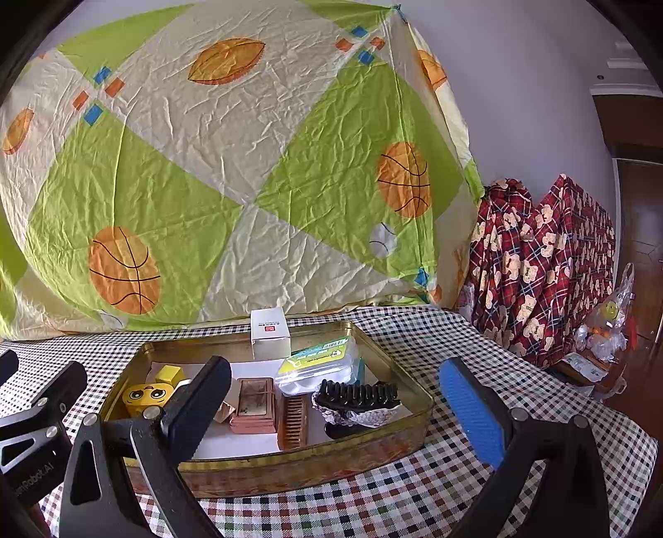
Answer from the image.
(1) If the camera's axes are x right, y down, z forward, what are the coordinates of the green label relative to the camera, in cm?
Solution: (-0.6, 6.4, 23.6)
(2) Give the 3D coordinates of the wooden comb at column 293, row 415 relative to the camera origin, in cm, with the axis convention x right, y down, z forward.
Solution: (-3.7, 12.0, 21.0)
